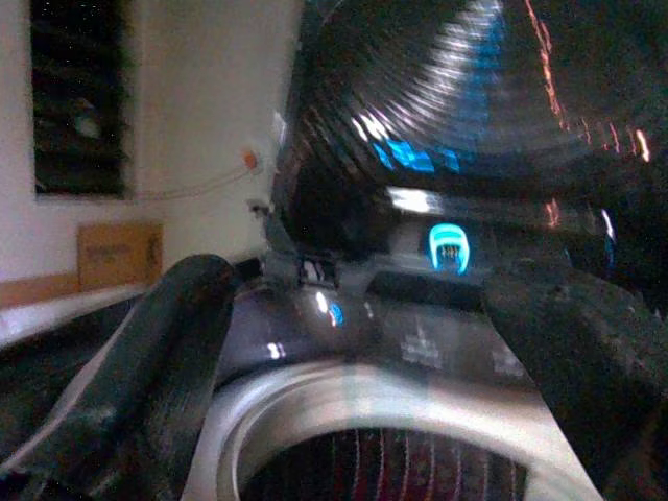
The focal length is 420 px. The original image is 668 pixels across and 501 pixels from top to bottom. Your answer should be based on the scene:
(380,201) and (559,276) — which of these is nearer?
(559,276)

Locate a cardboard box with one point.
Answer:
(118, 253)

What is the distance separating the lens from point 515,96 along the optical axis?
16.55 inches

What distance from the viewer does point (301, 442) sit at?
1.608 feet

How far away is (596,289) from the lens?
73mm

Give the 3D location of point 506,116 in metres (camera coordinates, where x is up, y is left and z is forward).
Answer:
(0.128, -0.173, 0.421)

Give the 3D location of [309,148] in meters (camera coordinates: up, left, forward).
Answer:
(0.111, 0.028, 0.490)

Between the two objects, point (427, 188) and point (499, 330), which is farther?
point (427, 188)

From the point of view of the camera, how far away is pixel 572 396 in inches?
2.89

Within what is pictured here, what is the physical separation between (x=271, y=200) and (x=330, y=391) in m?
0.240

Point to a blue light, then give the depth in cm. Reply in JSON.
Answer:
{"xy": [447, 247], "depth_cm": 44.5}

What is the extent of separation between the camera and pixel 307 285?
1.655 feet

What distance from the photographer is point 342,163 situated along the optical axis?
0.478m

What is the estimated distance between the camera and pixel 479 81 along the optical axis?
43.7 centimetres

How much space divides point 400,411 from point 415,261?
0.588 ft

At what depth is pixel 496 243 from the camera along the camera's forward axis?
0.431 metres

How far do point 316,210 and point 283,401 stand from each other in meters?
0.221

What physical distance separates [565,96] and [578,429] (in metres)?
0.412
